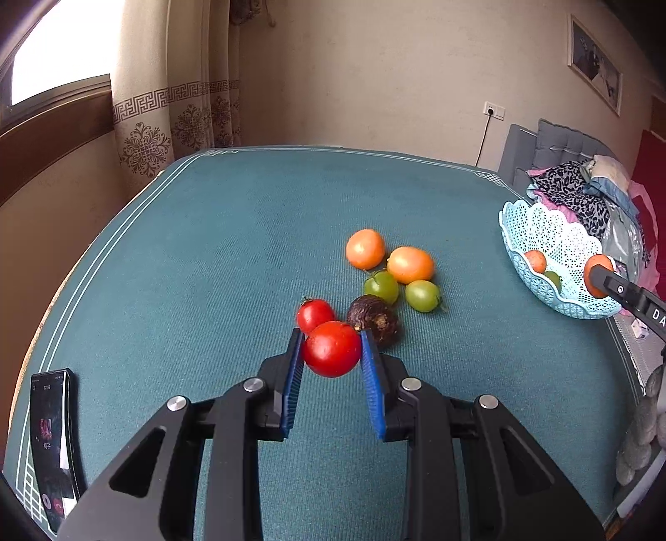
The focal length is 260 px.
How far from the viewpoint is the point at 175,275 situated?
22.3 cm

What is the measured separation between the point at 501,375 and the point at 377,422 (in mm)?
169

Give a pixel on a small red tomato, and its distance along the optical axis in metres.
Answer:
(314, 314), 0.183 metres

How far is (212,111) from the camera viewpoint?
82.8 centimetres

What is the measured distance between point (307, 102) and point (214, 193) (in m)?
1.18

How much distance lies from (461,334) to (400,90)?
146.1 cm

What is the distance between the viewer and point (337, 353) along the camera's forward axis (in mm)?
110

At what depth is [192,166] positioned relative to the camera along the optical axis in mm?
412

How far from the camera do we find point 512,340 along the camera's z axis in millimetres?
195

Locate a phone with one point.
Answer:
(52,441)

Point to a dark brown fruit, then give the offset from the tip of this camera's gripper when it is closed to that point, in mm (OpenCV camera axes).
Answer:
(374,321), offset (32, 0, 50)

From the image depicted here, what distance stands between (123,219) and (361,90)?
53.23 inches

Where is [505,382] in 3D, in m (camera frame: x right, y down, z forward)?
(0.149, 0.093, 0.165)

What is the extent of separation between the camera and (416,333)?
0.661ft

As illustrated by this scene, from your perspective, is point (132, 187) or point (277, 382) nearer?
point (277, 382)

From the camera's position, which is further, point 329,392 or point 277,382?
point 329,392

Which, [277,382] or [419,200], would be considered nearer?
[277,382]

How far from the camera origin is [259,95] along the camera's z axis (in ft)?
3.70

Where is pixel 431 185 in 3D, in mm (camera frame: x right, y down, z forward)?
(184, -160, 423)

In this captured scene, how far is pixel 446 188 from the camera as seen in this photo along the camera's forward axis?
424 mm
